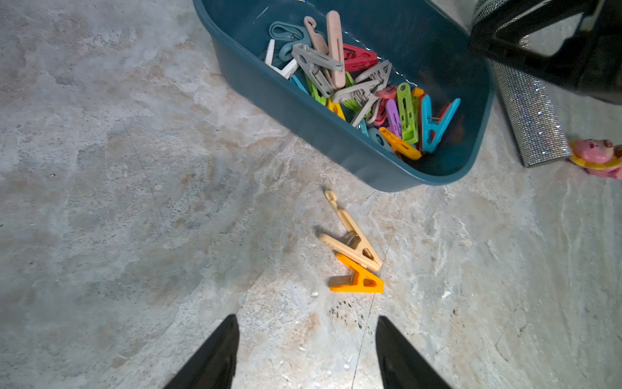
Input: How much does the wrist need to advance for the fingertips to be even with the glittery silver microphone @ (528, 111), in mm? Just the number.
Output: 220
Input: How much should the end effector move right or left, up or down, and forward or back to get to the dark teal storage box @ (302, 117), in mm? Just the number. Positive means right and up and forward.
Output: [-3, 63, 115]
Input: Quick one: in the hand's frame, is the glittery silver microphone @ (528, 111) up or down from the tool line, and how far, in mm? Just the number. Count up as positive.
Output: 56
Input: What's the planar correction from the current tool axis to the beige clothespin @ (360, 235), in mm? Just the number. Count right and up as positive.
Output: [46, -25]
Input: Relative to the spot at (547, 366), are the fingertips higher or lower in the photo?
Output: higher
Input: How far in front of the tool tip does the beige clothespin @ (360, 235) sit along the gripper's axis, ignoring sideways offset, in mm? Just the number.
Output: 92
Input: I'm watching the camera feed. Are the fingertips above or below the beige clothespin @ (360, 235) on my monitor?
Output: below
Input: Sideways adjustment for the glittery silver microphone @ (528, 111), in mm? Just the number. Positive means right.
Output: 272
